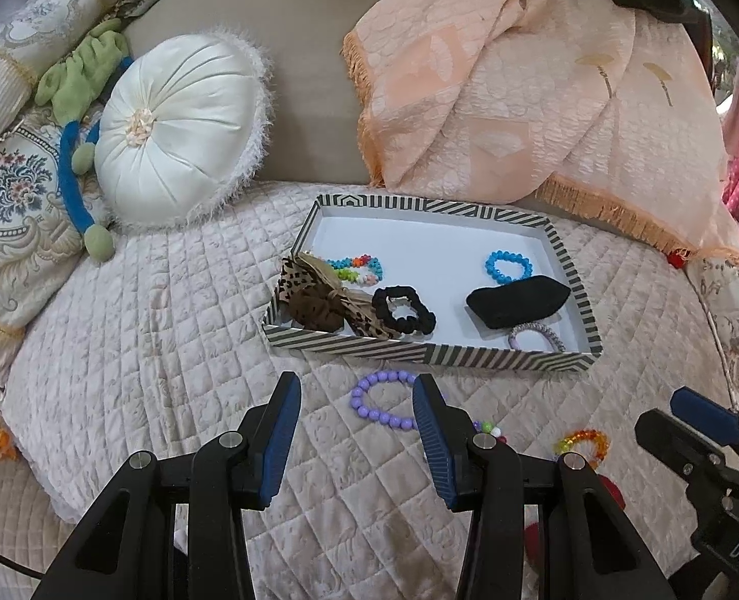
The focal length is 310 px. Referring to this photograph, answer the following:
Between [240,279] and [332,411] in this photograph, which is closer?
[332,411]

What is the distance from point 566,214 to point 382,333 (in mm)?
408

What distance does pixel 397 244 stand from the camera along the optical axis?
39.0 centimetres

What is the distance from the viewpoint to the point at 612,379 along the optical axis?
257mm

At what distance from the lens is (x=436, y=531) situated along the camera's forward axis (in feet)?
0.59

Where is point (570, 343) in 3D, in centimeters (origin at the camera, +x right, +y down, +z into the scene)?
(21.8, 4.6, 28.8)

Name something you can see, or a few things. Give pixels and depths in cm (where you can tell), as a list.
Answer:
- black scrunchie [403, 309]
- striped tray [425, 353]: 26.4 cm
- peach fringed blanket [537, 103]: 34.9 cm
- leopard bow [316, 301]: 27.2 cm
- black band [516, 301]
- round white cushion [175, 132]: 36.3 cm

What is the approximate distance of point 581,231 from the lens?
43.5cm

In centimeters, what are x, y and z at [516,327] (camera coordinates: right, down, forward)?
(15.1, 2.7, 29.7)

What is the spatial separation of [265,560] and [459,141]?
1.821 feet

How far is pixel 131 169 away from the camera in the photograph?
37.8cm

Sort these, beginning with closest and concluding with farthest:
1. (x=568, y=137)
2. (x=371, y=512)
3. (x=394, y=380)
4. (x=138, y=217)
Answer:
(x=371, y=512) < (x=394, y=380) < (x=568, y=137) < (x=138, y=217)

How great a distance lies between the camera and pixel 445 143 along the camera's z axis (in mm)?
441

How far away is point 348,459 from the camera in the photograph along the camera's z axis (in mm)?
220

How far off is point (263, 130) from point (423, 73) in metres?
0.25

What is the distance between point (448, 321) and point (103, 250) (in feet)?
1.81

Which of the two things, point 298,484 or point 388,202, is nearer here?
point 298,484

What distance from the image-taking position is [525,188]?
1.401 ft
